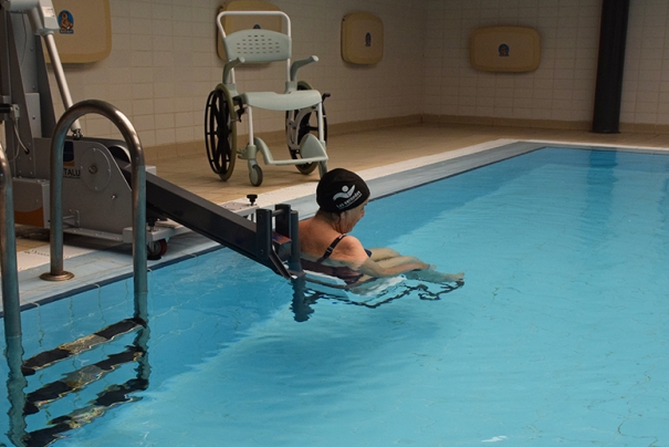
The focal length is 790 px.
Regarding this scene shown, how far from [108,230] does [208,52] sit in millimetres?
4144

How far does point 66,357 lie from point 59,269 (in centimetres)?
86

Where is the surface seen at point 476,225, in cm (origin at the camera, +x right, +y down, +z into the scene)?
(79, 1, 448)

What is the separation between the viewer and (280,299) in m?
3.01

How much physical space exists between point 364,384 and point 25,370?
37.4 inches

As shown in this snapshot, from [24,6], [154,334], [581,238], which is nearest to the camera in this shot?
[154,334]

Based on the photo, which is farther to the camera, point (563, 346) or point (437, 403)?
point (563, 346)

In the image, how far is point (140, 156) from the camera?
2.47 metres

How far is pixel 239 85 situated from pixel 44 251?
4.44 metres

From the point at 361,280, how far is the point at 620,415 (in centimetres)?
112

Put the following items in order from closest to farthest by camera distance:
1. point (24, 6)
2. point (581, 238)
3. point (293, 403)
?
point (293, 403) → point (24, 6) → point (581, 238)

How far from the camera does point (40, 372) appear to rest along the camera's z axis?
2236 mm

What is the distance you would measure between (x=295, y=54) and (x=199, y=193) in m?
3.74

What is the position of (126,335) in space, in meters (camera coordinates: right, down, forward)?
(-0.68, 0.37, 2.55)

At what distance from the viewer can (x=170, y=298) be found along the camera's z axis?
2.98m

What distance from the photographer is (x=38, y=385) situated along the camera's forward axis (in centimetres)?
217

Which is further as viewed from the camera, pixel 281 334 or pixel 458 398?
pixel 281 334

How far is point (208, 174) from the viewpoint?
19.7 feet

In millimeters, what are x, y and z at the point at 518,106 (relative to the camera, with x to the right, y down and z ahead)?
(2492, -1585, 10904)

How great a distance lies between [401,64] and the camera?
10.9 meters

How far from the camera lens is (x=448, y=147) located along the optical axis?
26.6ft

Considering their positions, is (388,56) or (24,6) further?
(388,56)

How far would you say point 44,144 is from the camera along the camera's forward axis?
11.8 ft
